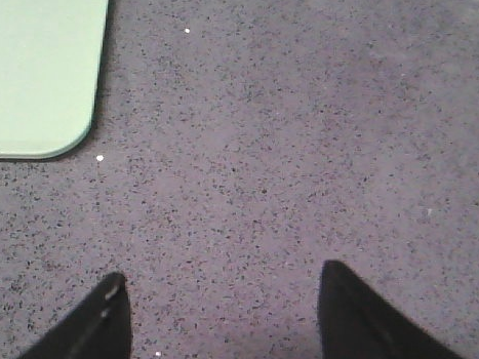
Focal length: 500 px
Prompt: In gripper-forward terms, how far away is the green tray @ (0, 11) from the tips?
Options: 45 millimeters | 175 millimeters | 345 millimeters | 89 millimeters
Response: 345 millimeters

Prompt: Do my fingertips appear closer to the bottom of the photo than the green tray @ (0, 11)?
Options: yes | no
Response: yes

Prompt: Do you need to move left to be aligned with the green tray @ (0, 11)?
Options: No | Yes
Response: Yes

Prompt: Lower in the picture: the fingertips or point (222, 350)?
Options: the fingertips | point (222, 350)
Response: point (222, 350)

